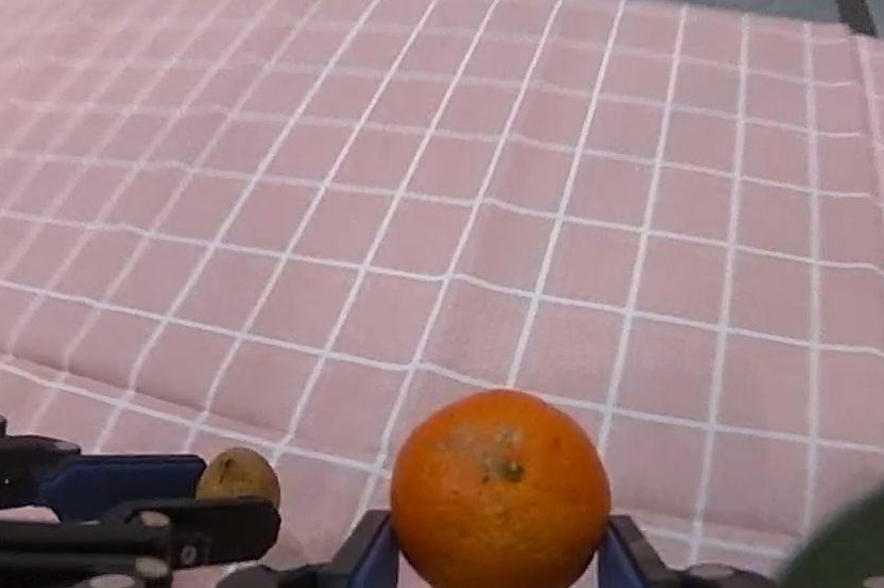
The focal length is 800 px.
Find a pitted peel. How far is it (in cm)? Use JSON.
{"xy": [500, 497], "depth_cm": 12.7}
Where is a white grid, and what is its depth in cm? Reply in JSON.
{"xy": [619, 225], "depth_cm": 35.4}
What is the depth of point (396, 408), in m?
0.303
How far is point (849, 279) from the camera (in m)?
0.330
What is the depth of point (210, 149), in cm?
40.5
